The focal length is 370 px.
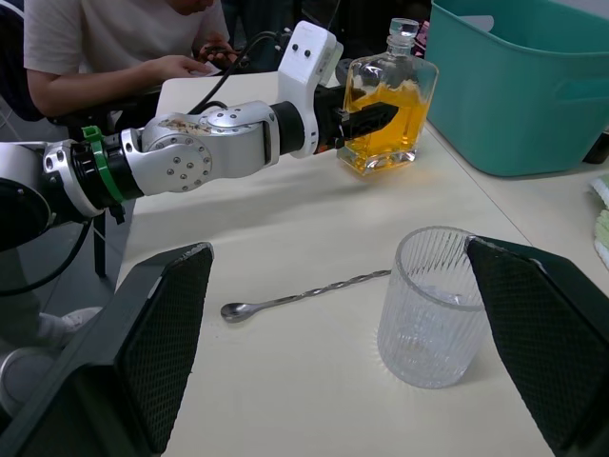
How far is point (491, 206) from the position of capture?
41.0cm

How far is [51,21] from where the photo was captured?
778 mm

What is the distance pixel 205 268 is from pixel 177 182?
23.8 cm

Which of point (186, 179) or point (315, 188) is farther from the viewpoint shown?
point (315, 188)

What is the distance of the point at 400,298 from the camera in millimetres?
224

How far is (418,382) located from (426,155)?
31.6 centimetres

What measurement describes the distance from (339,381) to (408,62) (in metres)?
0.310

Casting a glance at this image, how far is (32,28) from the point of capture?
77.7cm

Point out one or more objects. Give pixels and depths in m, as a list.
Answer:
- person (124, 38): 0.865 m

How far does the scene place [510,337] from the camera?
8.2 cm

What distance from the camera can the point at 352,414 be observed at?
0.808 ft

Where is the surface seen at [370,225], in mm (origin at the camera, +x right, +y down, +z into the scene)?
(68, 0, 382)

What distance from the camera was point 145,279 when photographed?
2.76 inches

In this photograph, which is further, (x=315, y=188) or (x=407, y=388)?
(x=315, y=188)

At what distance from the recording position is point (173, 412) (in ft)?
0.242

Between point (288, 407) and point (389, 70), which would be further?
point (389, 70)

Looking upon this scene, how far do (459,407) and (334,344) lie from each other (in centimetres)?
9.4

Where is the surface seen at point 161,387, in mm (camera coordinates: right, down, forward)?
(-26, 30, 69)
